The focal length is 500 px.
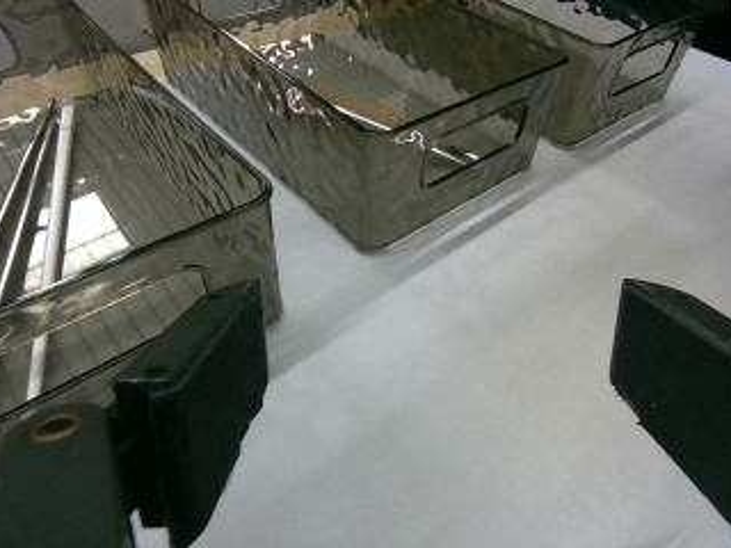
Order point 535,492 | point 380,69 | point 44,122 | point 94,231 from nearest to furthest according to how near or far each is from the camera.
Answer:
point 535,492 → point 94,231 → point 44,122 → point 380,69

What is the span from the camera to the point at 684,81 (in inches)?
17.32

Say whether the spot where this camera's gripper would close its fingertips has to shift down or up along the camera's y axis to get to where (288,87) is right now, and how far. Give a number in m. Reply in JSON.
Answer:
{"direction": "up", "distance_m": 0.102}

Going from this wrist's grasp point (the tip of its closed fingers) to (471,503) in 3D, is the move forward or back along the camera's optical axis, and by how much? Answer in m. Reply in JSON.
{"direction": "forward", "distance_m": 0.073}

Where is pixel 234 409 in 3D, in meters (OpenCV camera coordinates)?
(-0.022, 0.023, 0.084)

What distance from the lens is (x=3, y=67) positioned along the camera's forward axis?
33.4cm

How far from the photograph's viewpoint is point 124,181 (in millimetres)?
307

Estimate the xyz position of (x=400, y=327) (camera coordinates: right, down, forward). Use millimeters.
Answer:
(18, 26, 241)

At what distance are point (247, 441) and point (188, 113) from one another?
0.14 metres

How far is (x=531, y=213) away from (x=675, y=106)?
22.0cm

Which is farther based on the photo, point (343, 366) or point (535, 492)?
point (343, 366)

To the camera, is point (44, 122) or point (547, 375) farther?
point (44, 122)

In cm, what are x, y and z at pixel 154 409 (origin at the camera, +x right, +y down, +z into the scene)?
(-2.7, 1.7, 6.5)

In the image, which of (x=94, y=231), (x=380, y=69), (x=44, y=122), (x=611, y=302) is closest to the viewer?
(x=611, y=302)

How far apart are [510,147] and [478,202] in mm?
38

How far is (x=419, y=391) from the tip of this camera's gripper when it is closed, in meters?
0.11

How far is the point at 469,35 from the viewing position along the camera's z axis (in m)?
0.33

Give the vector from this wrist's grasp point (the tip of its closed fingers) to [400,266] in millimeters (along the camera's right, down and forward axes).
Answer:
(2, -12, 157)

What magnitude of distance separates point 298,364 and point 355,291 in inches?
1.99

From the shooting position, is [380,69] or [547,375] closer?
[547,375]

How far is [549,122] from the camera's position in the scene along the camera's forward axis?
35.1cm

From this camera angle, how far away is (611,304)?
0.832 feet

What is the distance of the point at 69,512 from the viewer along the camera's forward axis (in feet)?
0.17

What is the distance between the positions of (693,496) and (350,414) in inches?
5.59

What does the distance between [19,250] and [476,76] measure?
29.4 cm

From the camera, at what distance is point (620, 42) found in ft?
1.00

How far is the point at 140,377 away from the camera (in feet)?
0.22
